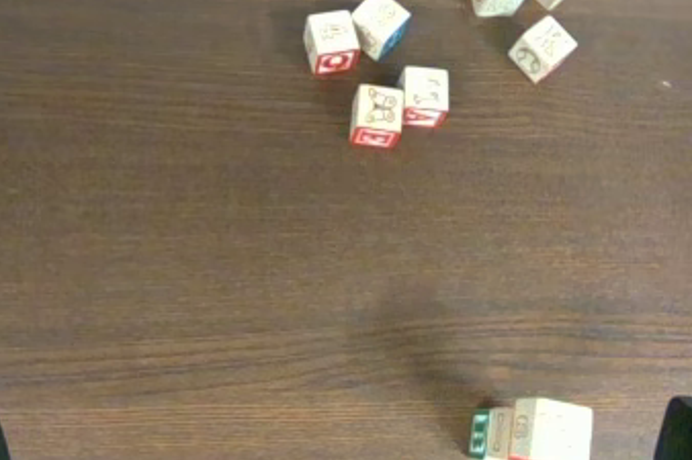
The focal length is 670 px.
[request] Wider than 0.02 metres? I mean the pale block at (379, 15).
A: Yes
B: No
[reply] A
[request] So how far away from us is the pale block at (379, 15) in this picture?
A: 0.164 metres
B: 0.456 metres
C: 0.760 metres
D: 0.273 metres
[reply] B
